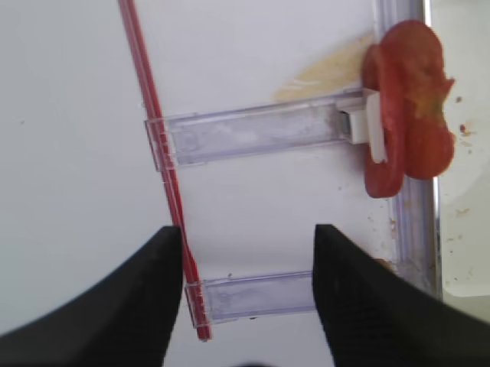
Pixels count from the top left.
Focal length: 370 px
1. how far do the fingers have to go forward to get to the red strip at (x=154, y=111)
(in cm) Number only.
16
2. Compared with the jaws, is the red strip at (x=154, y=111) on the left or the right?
left
